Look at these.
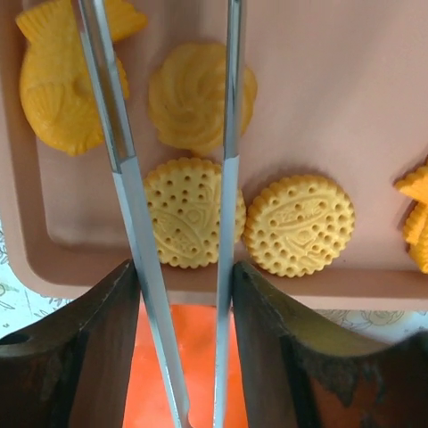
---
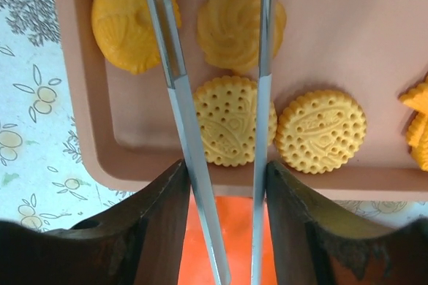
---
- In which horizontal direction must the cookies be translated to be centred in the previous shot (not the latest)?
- left
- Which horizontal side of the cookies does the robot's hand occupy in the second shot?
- left
